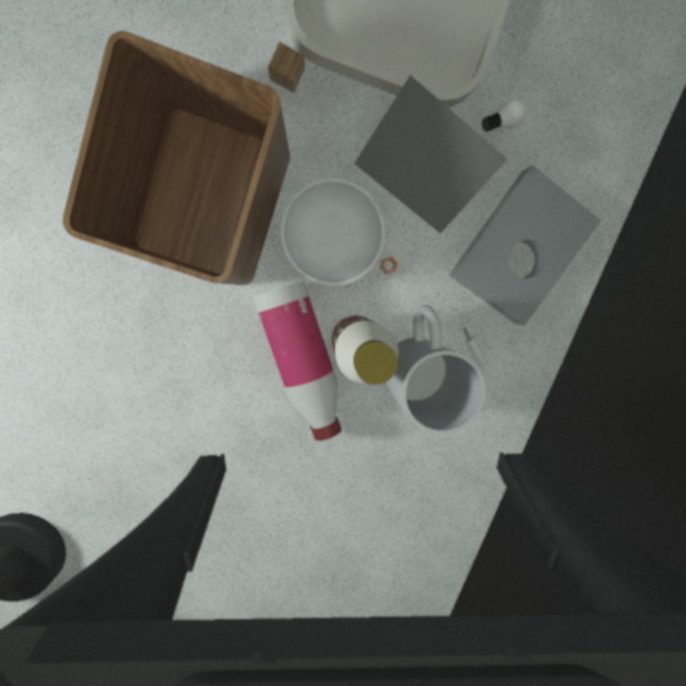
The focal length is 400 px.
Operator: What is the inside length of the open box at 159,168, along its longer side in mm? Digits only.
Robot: 136
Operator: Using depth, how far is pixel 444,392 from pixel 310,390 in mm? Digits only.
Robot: 141
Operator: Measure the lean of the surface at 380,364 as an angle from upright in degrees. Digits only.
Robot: 90
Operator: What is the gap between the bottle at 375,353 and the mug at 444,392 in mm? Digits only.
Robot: 13
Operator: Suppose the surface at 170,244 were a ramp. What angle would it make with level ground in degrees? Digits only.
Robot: 0
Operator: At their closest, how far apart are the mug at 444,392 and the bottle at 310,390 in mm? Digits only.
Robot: 49
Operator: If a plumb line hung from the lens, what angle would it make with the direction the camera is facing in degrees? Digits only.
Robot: 8
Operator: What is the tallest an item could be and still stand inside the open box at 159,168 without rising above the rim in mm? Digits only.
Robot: 107
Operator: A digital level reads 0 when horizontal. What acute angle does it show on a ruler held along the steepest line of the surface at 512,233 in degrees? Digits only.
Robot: 0
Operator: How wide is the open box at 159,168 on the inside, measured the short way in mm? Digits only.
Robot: 114
